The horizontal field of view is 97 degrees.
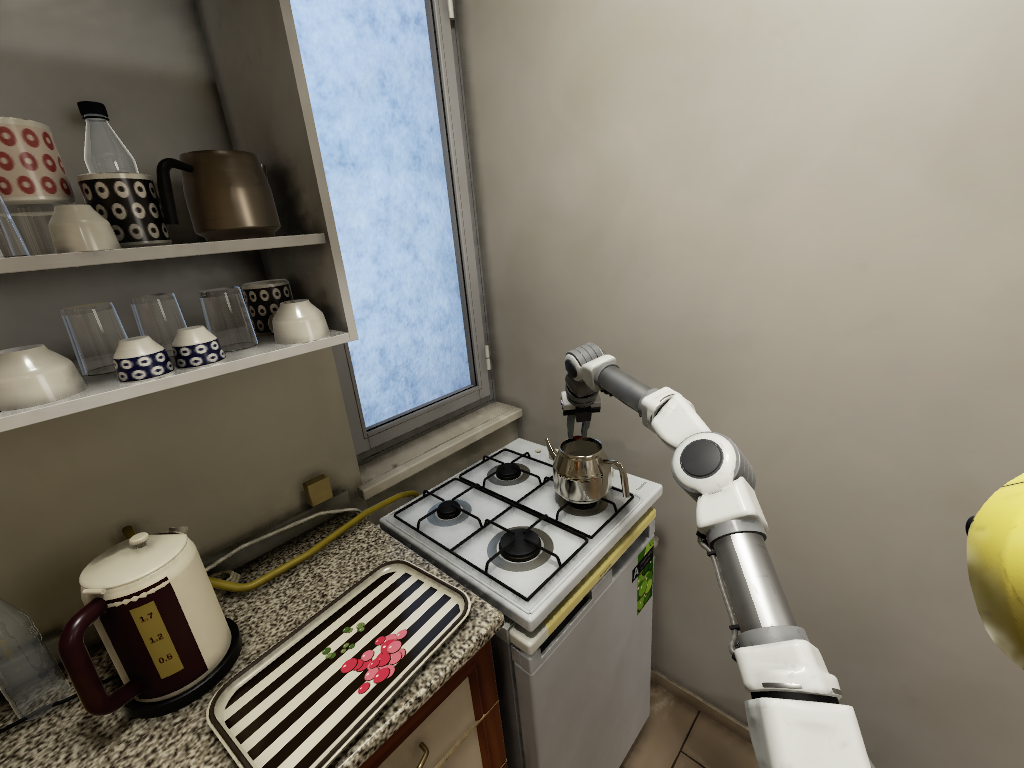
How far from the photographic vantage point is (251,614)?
872mm

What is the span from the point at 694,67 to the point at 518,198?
558 mm

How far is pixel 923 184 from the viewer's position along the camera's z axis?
2.537 ft

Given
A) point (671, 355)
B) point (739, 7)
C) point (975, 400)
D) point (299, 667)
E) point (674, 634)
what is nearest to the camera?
point (299, 667)

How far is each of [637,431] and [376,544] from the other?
0.77 meters

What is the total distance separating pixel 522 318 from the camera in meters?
1.49

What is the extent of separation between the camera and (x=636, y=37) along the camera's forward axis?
1005 millimetres

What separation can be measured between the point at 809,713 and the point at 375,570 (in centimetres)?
76.8

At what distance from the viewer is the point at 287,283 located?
0.83 m

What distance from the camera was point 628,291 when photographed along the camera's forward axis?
1.21 meters

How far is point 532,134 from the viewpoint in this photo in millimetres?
1257

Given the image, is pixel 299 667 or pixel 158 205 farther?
pixel 299 667

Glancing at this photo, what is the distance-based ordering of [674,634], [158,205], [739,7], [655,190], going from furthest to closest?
[674,634], [655,190], [739,7], [158,205]

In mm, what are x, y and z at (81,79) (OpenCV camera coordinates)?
(-678, -479, 707)

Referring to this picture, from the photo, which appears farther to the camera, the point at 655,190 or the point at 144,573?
the point at 655,190

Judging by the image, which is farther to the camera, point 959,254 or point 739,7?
point 739,7

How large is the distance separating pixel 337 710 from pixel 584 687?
602 millimetres

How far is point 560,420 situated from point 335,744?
41.32 inches

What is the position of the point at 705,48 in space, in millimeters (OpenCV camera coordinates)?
(398, -690, 924)

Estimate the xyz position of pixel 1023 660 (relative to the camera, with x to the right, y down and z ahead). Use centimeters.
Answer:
(13.8, 7.5, 12.1)

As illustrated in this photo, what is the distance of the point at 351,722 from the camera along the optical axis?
2.156 ft

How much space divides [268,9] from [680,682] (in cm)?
199.2

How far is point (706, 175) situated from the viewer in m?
0.99
